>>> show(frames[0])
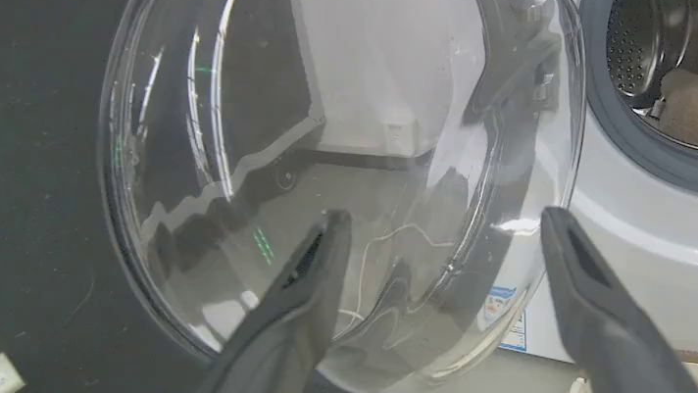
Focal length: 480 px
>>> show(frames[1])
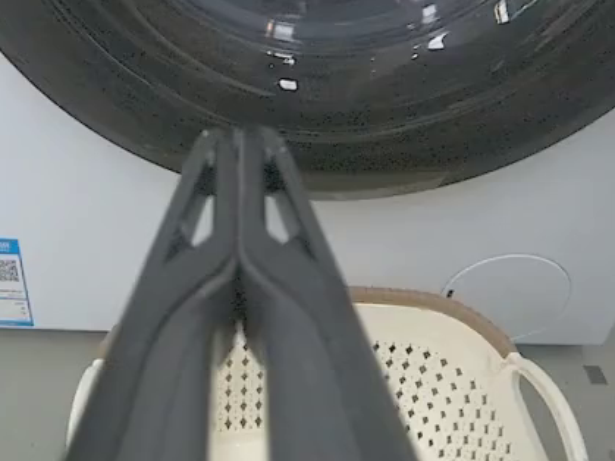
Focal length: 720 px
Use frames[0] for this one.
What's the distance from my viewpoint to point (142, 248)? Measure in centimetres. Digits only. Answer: 22.6
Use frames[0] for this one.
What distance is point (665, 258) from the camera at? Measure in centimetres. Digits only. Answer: 48.7
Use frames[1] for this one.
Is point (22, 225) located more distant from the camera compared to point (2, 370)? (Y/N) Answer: N
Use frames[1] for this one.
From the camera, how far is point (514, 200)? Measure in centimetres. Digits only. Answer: 59.1
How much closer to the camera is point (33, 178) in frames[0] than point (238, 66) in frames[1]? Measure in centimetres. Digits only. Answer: 26.7
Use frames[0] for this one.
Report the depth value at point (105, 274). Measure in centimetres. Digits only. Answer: 22.4
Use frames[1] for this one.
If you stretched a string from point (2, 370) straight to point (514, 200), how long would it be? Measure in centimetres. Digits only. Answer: 47.7
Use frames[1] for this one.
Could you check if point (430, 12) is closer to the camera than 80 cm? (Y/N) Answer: Y
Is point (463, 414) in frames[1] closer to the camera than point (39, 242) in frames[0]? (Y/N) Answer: N
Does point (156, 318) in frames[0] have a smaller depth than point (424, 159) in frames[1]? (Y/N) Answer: Y
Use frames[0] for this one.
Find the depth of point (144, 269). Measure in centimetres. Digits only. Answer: 22.8
